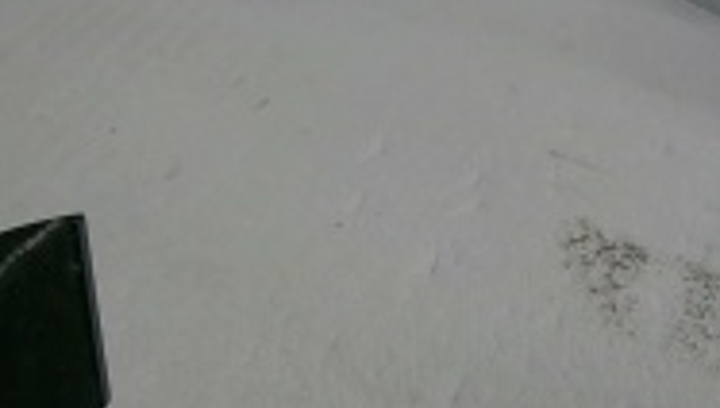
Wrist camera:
What's the distance to the surface at (471, 90) from the camera position, in centimetres? Use a full sentence.
=> The distance between the lens and the surface at (471, 90) is 22.3 centimeters.
Find the distance between the surface at (198, 205) and the surface at (406, 167). [centimetres] Use a full sentence.
=> In the real scene, the surface at (198, 205) and the surface at (406, 167) are separated by 5.3 centimeters, point to point.
Taking 55 centimeters as the threshold, is the surface at (148, 48) beyond it from the camera? True or false?
=> false
Who's farther from the camera here, the surface at (198, 205) or the surface at (48, 275)? Use a full sentence.
=> Between the surface at (198, 205) and the surface at (48, 275), the one lying at greater depth is the surface at (198, 205).
Looking at this photo, what's the depth of the surface at (544, 186), in centimetres? Use a full sentence.
=> Along the camera's viewing axis, the surface at (544, 186) is 19.3 centimeters out.
In the actual world, the surface at (148, 48) is how far from the surface at (471, 90), in centimetres? Use a full sentence.
=> Going straight from the surface at (148, 48) to the surface at (471, 90) covers 11.0 centimeters.
